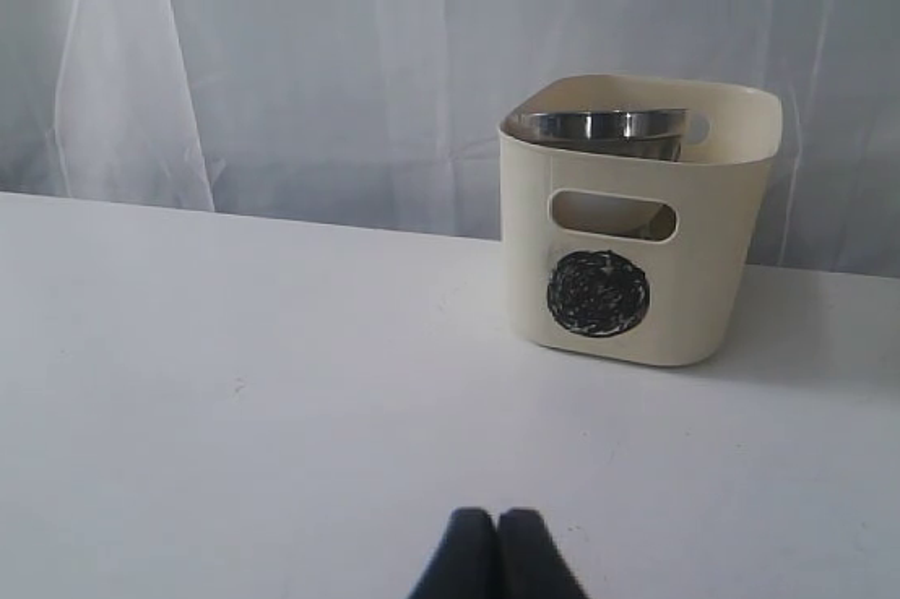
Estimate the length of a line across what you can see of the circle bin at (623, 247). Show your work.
Actual size ≈ 15.4 cm
Opposite edges: (502, 207), (752, 230)
Apparent size = √((752 - 502)² + (230 - 207)²) = 251 px
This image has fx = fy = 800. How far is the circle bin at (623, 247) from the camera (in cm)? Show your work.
Depth = focal length · actual size / apparent size = 800 · 15.4 / 251 = 49.1 cm
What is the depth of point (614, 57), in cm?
70.0
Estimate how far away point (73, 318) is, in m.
0.580
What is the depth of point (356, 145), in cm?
78.9
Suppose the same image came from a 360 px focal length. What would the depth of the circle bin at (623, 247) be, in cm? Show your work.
Depth = focal length · actual size / apparent size = 360 · 15.4 / 251 = 22.1 cm
